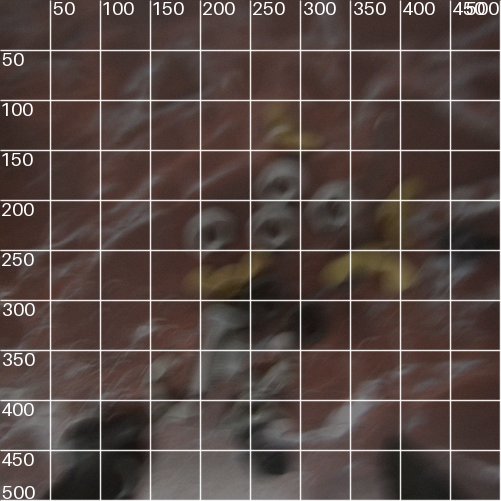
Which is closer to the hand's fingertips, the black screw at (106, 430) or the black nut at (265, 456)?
the black nut

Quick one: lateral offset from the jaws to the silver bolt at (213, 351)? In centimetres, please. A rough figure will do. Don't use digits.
two centimetres left

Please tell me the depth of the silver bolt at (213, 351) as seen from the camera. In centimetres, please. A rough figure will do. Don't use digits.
eighteen centimetres

